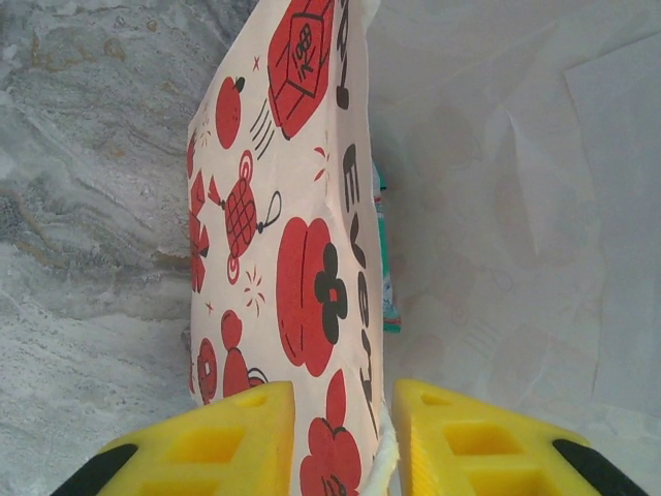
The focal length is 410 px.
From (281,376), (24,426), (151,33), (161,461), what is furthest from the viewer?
(151,33)

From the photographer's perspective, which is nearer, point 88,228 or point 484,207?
point 88,228

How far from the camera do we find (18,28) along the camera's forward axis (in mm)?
262

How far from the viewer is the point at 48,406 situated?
258mm

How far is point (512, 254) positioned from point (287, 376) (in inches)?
8.91

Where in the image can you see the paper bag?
(300, 238)

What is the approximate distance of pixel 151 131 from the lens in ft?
0.969

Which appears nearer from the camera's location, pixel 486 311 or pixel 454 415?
pixel 454 415

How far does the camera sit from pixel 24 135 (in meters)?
0.260

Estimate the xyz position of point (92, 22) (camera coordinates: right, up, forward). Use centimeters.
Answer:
(-17.1, 15.9, 28.1)

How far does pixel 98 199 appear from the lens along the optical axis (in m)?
0.277

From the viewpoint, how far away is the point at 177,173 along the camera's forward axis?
0.991 feet

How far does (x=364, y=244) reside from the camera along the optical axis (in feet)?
0.321

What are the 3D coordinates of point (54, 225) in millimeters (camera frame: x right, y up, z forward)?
(-186, 15, 265)

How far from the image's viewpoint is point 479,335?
0.322 m

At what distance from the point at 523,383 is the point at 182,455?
0.942 ft

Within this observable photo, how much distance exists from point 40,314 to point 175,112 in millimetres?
167

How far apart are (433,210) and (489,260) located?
2.45 inches
